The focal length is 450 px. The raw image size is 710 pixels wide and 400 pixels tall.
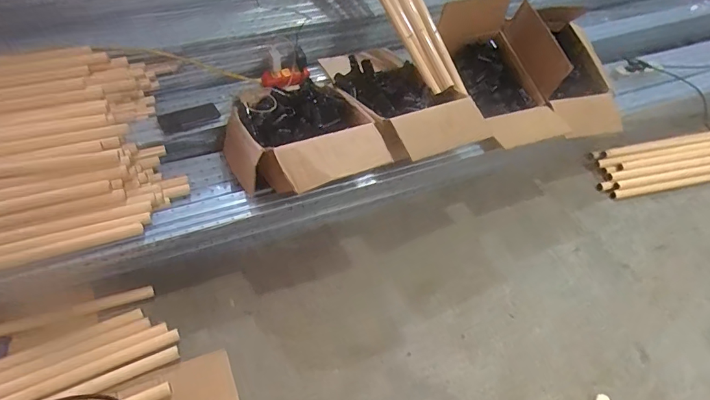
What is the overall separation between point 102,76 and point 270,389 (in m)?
0.878

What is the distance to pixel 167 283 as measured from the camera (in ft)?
3.579

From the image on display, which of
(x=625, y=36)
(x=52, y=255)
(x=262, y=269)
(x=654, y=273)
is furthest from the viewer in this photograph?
(x=625, y=36)

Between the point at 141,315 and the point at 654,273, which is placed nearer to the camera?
the point at 141,315

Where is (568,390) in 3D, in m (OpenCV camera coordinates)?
(0.483, 0.431, 1.026)

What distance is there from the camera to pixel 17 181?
954 millimetres

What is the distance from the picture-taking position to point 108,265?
3.290ft

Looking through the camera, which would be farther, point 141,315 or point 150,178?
point 150,178

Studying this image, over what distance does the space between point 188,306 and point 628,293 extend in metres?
1.144

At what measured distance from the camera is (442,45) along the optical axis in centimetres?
135.2

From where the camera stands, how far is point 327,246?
3.992 feet

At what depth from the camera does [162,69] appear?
1282mm

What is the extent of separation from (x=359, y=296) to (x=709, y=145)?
4.544 ft

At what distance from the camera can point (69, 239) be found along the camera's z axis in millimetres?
956

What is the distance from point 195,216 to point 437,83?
758 mm

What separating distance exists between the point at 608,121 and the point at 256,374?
50.74 inches

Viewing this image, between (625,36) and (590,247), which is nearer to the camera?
(590,247)

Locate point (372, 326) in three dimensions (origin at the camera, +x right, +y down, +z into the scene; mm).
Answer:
(43, 306, 1092)

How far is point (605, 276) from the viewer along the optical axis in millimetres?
1253

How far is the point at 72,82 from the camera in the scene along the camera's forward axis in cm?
113.2

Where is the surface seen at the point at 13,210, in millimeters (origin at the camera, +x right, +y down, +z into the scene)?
(-708, 22, 938)

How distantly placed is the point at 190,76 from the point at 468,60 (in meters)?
0.882

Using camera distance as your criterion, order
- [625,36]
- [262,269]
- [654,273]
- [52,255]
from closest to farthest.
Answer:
[52,255] → [262,269] → [654,273] → [625,36]
